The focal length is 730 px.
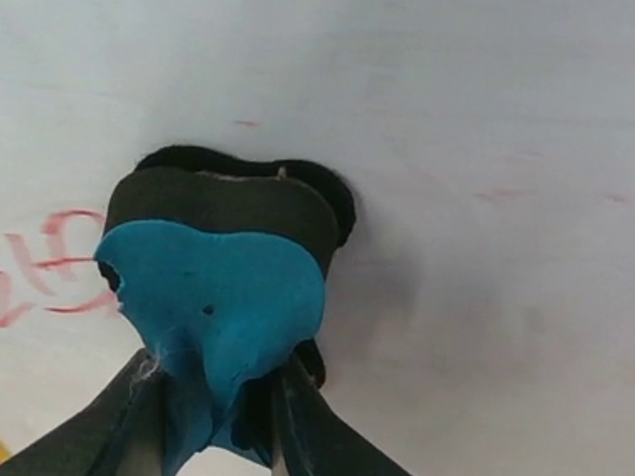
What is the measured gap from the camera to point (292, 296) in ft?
0.362

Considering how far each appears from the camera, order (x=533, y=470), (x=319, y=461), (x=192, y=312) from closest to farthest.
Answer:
(x=319, y=461), (x=192, y=312), (x=533, y=470)

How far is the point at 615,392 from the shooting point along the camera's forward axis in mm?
145

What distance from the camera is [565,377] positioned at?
5.69 inches

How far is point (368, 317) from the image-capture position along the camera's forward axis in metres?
0.141

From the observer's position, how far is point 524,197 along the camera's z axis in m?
0.115

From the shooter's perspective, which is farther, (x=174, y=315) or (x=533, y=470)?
(x=533, y=470)

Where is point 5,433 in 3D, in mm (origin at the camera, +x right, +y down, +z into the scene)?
(-95, 59, 208)

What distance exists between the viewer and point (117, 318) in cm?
15.5

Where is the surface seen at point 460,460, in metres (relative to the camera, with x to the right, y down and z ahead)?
(0.034, 0.053, 0.174)

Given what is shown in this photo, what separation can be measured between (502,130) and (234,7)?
41mm

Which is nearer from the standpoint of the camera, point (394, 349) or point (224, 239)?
point (224, 239)

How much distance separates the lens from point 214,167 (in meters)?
0.119

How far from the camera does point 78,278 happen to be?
5.77 inches

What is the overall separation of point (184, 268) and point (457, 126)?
45 millimetres

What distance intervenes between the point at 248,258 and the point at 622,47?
5.6 centimetres

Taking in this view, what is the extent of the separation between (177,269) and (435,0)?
52mm

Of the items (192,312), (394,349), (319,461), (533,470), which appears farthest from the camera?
(533,470)

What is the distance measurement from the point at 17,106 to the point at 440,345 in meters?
0.089

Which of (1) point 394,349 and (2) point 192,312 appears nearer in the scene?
(2) point 192,312

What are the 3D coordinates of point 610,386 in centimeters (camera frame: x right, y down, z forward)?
(5.6, 2.9, 14.4)

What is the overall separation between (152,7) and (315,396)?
0.211 ft

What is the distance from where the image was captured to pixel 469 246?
0.406ft
